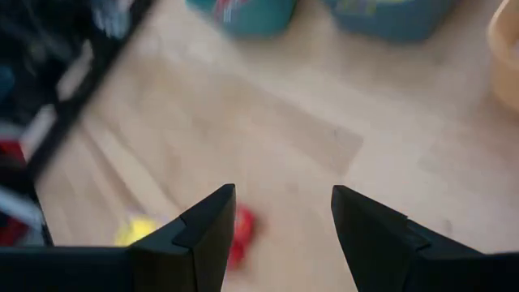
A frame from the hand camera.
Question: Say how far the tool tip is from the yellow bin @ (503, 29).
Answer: 18.8 cm

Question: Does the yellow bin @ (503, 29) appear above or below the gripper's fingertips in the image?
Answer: above

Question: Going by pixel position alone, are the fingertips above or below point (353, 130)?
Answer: below

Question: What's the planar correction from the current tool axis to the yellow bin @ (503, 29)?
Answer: right by 14.8 cm; up by 6.9 cm

